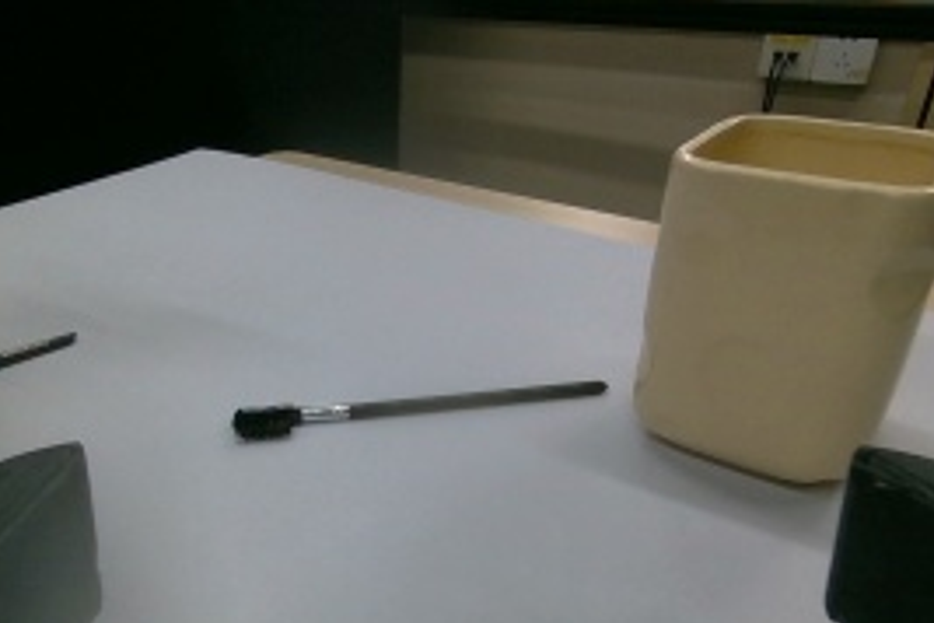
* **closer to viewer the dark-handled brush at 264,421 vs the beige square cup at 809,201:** the beige square cup
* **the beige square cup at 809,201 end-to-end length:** 13.3 centimeters
